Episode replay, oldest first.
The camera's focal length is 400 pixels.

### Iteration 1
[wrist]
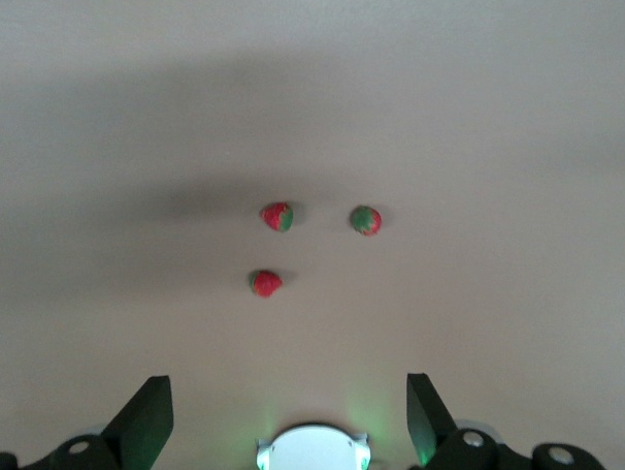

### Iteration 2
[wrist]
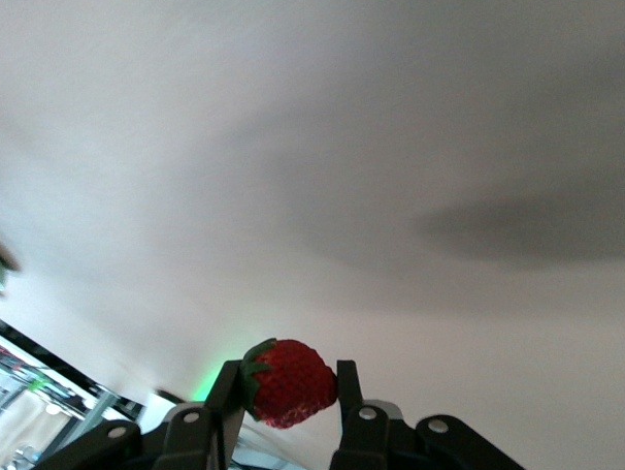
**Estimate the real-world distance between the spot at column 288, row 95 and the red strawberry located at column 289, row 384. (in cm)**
11.4 cm

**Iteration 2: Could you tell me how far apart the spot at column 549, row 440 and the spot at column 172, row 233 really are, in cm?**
31.5 cm

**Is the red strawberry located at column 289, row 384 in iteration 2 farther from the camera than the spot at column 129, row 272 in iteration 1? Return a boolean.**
false

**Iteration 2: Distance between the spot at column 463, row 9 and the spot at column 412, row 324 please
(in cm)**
18.3 cm

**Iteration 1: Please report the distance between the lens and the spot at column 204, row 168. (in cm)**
43.1 cm

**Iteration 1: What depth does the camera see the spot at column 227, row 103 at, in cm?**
39.9 cm

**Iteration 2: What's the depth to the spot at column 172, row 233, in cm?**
30.4 cm

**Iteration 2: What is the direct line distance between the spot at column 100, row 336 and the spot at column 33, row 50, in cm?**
64.3 cm

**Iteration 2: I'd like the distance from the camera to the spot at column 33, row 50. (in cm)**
21.7 cm

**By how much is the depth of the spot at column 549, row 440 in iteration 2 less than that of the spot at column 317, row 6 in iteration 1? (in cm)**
7.4 cm

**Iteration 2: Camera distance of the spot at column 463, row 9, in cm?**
11.8 cm

